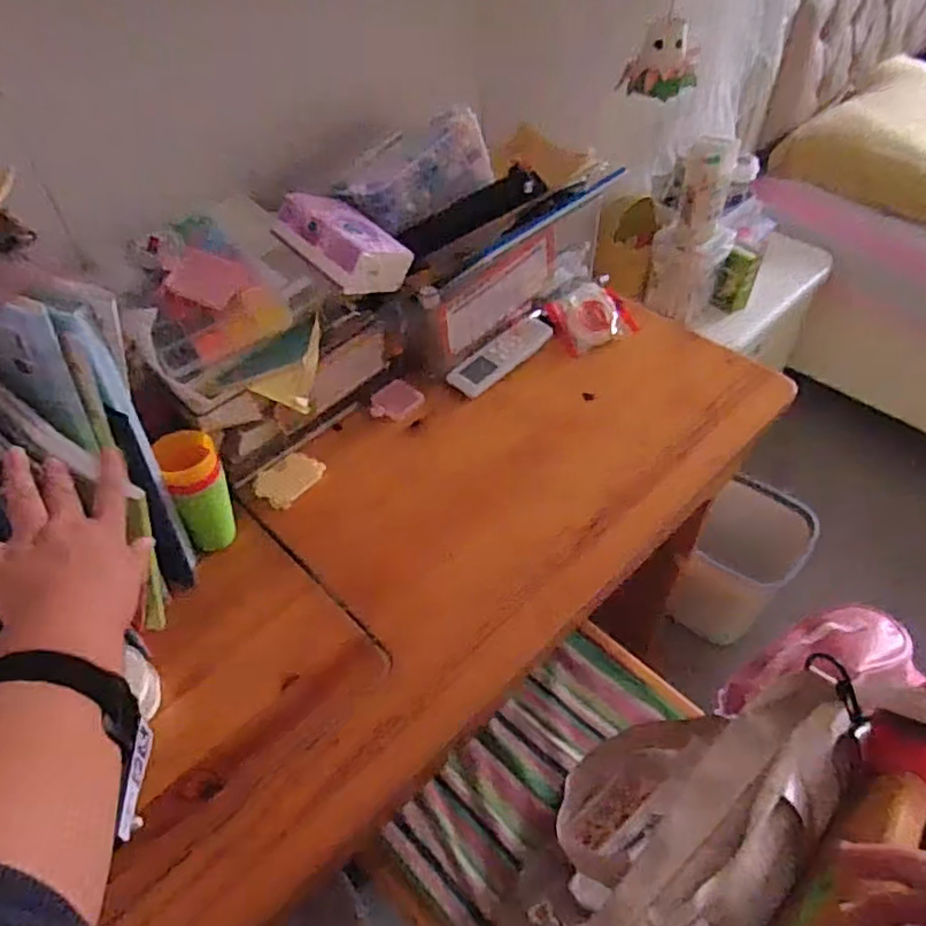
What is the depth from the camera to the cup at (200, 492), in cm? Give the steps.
Opposite edges: (178, 430), (219, 551)
Real span across the view ≈ 12.9 cm
Span in the image = sqrt((219 - 178)^2 + (551 - 430)^2) = 128 px
Focal length ≈ 670 px
Depth = focal length * real span / span in the image = 670 * 12.9 / 128 = 67.5 cm
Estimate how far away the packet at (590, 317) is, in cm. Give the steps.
Opposite edges: (557, 334), (621, 300)
Real span across the view ≈ 10.1 cm
Span in the image = sqrt((621 - 557)^2 + (334 - 300)^2) = 72 px
Depth = focal length * real span / span in the image = 670 * 10.1 / 72 = 94.0 cm
